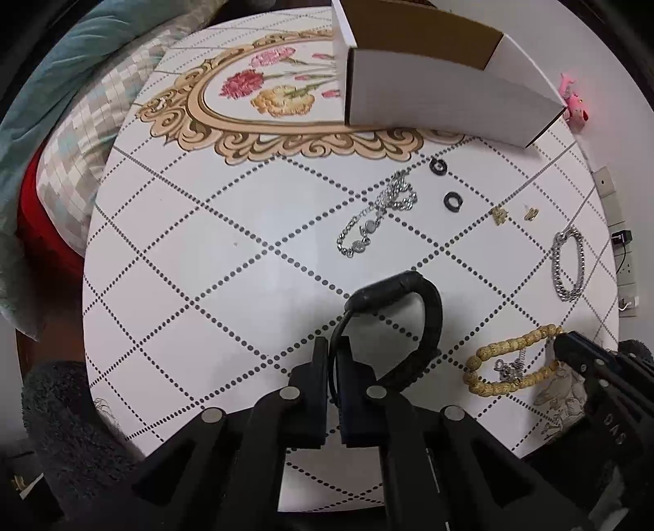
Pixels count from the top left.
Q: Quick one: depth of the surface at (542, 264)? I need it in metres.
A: It's roughly 0.146 metres from the lens.
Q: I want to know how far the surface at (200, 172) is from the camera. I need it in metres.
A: Estimated at 0.158 metres.
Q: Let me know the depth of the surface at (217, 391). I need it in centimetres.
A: Looks like 13.7 centimetres.
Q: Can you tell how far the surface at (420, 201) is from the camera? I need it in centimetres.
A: I'd estimate 15.3 centimetres.
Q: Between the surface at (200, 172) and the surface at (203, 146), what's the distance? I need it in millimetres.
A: Estimated: 26 millimetres.
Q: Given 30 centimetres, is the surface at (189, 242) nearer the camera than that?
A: Yes.
